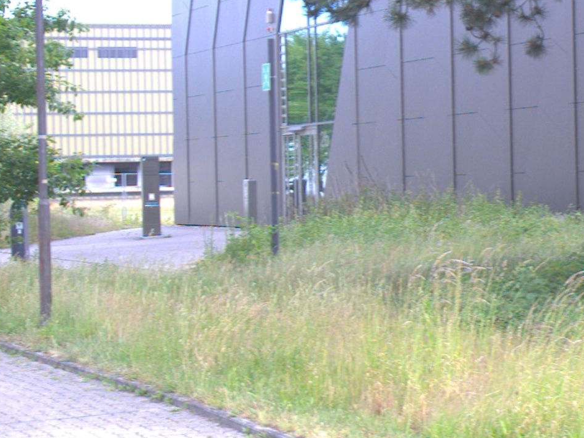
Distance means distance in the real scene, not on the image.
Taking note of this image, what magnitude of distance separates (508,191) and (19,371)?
2119 centimetres

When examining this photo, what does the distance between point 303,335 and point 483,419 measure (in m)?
4.73

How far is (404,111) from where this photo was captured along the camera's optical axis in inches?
1806

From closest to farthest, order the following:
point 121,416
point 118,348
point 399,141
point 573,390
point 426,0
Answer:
point 573,390, point 121,416, point 118,348, point 426,0, point 399,141

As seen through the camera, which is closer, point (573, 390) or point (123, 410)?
point (573, 390)

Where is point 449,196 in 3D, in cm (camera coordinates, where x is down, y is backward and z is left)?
(-40, -3695, -278)

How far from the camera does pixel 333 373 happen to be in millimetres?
13264

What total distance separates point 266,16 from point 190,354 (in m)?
40.4

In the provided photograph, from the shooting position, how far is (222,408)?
1295 centimetres

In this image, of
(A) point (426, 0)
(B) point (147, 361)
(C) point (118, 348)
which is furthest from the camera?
(A) point (426, 0)

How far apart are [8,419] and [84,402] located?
2.75 ft

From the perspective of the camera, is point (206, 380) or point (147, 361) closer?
point (206, 380)

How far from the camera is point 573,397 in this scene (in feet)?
34.6

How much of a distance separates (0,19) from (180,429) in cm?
1786

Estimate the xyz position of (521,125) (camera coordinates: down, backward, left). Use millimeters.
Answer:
(-1782, -40345, -4405)

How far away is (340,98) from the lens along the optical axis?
166 ft

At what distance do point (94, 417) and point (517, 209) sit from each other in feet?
75.3

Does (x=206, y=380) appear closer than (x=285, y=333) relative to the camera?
Yes

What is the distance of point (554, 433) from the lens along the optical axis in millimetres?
10420

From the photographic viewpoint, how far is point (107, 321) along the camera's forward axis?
18.5m

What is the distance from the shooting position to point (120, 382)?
1517 cm

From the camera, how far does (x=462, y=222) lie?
34926 mm

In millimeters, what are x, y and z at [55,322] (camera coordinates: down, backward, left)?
(935, -19283, 2154)
